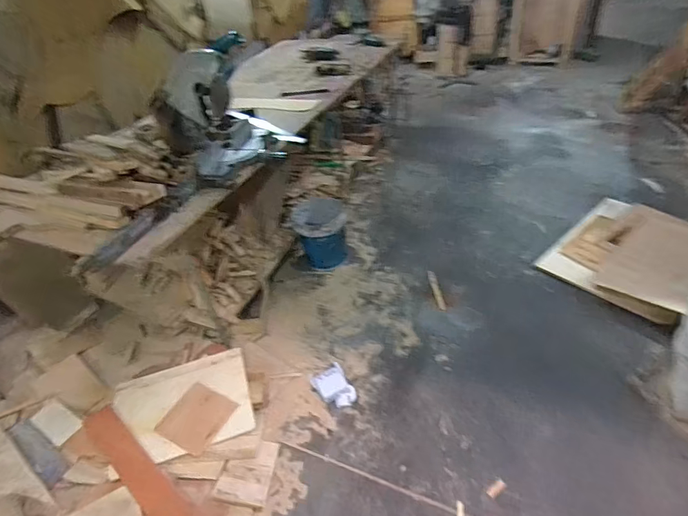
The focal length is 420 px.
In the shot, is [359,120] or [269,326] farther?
[359,120]

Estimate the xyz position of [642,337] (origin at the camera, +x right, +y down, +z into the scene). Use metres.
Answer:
(1.162, 0.310, 1.634)

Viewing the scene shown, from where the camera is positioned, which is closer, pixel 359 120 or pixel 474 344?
pixel 474 344

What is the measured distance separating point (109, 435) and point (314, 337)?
2.876ft

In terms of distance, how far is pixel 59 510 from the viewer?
4.817 feet

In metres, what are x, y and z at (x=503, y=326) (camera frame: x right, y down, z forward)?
(0.677, 0.289, 1.784)

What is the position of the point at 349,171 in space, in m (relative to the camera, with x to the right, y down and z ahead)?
(0.031, -0.522, 2.548)

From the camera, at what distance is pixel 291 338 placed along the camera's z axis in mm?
1905

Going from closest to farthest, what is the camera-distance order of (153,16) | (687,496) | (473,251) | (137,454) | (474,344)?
(687,496) < (137,454) < (474,344) < (473,251) < (153,16)

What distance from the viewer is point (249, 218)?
2059 millimetres

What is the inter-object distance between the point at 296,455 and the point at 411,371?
0.551 meters

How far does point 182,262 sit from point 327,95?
1087 mm

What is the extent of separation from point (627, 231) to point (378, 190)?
52.83 inches

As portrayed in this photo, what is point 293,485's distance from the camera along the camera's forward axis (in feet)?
4.763

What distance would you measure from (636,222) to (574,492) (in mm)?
1381

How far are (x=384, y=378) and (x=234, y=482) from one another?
2.196 ft

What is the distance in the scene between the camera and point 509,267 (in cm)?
202.4

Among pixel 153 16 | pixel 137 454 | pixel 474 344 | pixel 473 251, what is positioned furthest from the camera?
pixel 153 16

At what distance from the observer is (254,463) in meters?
1.500

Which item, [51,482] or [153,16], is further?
[153,16]

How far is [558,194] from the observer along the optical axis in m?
2.390

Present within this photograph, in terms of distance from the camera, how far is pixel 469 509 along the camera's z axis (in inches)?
52.21

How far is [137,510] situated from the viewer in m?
1.379
